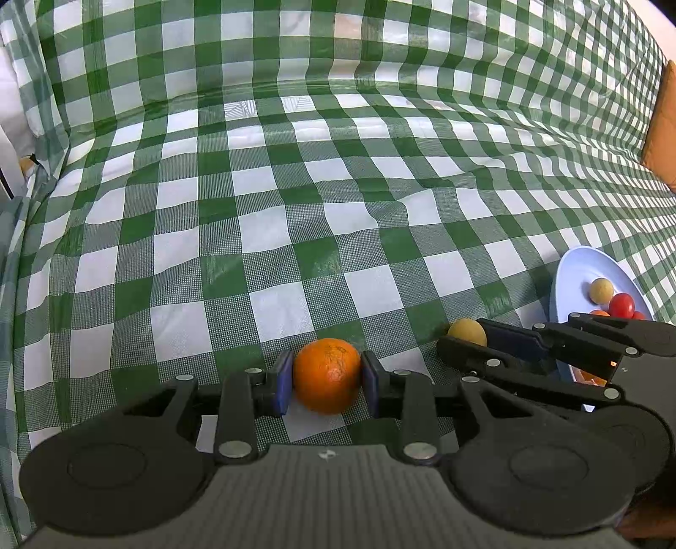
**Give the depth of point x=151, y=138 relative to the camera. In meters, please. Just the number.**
0.247

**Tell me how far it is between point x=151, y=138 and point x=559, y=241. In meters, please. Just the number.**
0.419

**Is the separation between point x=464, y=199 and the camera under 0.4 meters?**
yes

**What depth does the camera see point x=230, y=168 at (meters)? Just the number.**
0.235

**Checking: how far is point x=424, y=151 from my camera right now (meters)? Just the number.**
0.287

